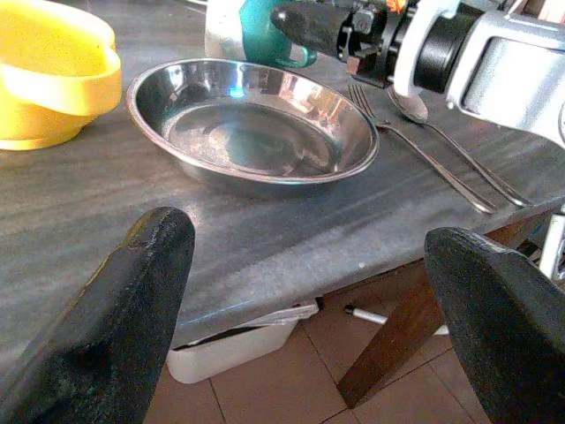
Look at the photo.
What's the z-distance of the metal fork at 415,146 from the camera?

~12 inches

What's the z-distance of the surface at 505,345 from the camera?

~3 inches

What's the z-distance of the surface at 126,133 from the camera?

~9 inches

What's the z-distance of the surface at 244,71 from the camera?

~11 inches

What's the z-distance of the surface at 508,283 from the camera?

~3 inches

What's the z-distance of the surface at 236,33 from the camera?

~11 inches

